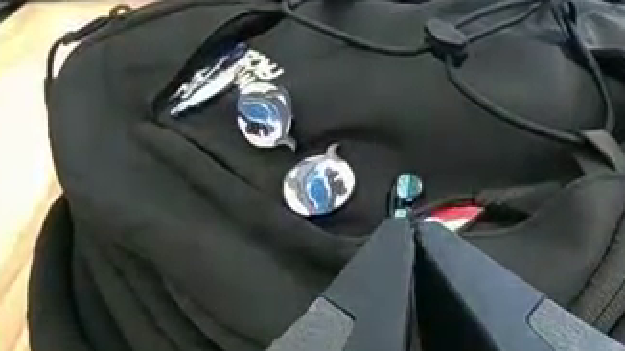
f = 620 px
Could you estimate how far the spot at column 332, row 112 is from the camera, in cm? Approximately 21.4 cm.
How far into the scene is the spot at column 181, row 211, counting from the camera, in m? It's about 0.198 m away.
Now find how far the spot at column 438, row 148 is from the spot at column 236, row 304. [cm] It's about 8.4 cm.
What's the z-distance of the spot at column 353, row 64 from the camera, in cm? Looks like 22.2 cm.
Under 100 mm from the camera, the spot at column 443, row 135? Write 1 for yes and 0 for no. 0
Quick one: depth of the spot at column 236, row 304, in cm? 18.2 cm from the camera.
